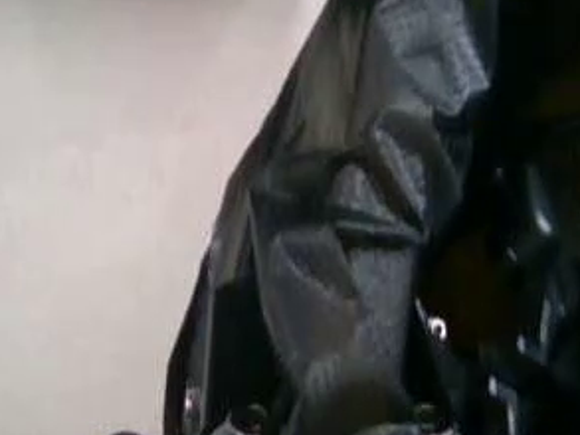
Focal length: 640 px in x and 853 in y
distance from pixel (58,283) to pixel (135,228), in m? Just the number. 0.063
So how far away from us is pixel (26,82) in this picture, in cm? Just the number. 36.8
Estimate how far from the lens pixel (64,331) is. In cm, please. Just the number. 47.0
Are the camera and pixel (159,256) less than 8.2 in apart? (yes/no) no
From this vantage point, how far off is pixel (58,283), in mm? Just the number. 447
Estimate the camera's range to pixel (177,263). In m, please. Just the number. 0.487
